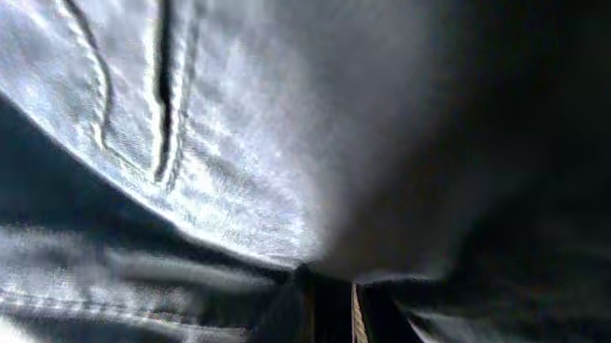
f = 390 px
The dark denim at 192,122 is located fifty-four millimetres from the end effector's fingertips.
